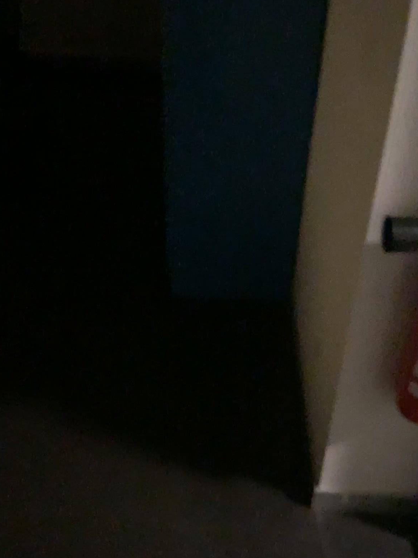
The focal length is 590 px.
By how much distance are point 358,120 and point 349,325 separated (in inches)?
17.6

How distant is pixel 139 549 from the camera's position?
1.51 metres

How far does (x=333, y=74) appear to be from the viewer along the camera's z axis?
160 cm

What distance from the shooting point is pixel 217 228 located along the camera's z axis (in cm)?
222

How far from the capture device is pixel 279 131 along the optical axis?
199 centimetres

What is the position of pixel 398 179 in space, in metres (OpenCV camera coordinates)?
(0.35, -0.18, 1.08)

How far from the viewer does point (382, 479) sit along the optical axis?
1566 mm

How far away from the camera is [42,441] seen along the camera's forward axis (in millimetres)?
1784

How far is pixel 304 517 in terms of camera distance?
1593 mm

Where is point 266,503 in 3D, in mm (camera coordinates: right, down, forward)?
(156, 612, 1625)

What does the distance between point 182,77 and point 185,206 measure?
1.57 feet

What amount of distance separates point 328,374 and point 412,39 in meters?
0.89

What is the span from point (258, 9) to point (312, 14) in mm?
165

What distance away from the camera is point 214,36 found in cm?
182

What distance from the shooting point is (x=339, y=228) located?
1.47 metres

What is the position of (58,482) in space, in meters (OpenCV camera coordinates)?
(-0.42, 0.57, 1.67)
